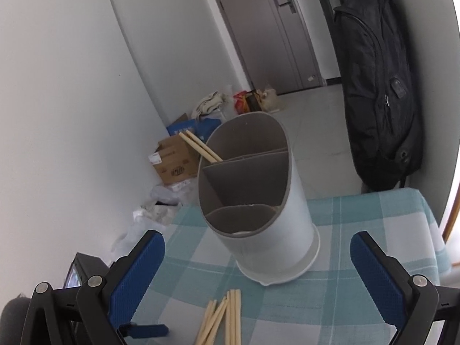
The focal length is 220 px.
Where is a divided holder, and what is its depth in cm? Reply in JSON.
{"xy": [251, 196], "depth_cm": 25.4}
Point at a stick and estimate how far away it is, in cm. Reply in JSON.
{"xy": [195, 145], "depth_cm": 25.0}
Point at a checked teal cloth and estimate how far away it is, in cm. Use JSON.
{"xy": [315, 330], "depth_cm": 17.9}
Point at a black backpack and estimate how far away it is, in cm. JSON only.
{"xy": [379, 88], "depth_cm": 32.8}
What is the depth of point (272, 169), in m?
0.225
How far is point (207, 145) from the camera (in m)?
0.257
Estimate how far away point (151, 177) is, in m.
1.217
